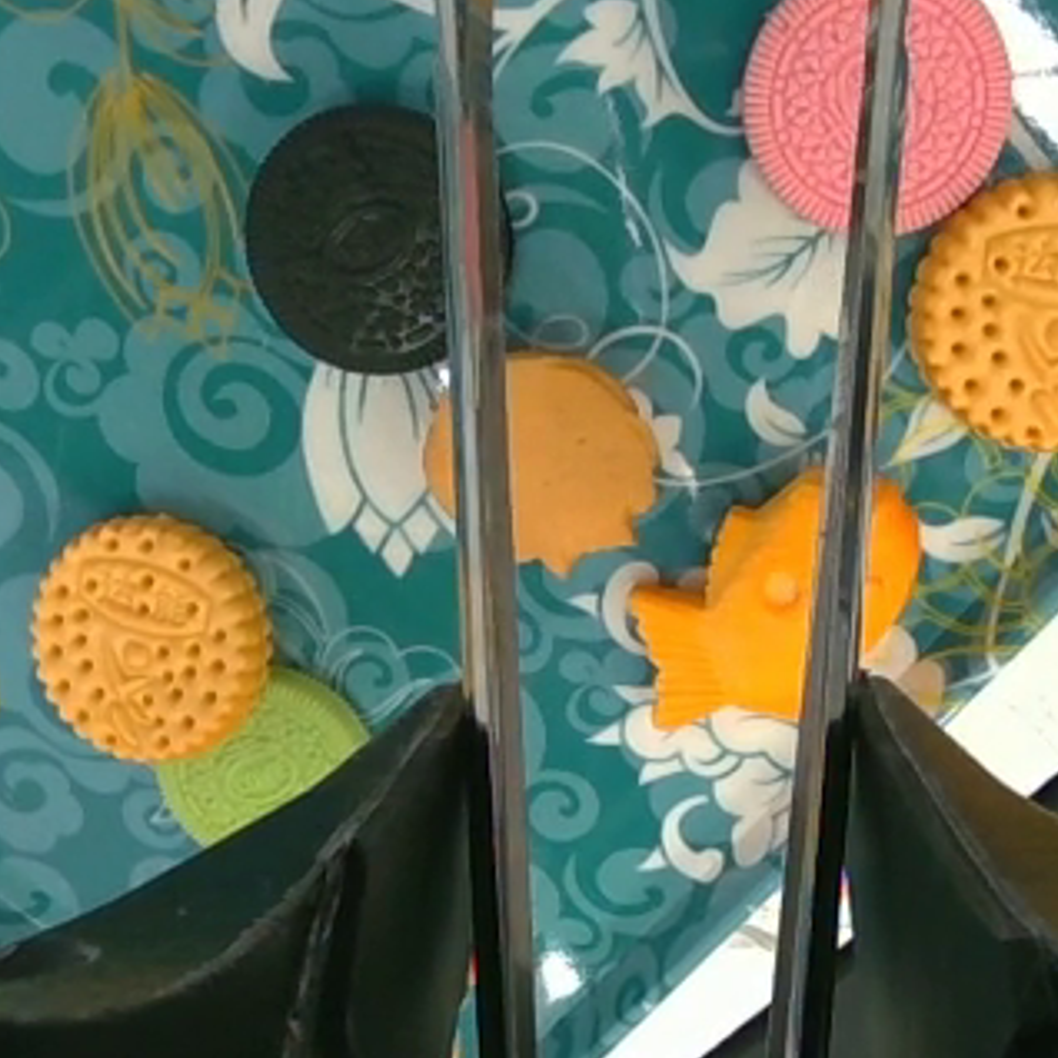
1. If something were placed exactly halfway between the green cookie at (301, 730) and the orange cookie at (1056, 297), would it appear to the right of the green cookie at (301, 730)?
yes
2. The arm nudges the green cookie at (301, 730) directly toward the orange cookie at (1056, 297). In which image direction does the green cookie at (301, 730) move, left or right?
right
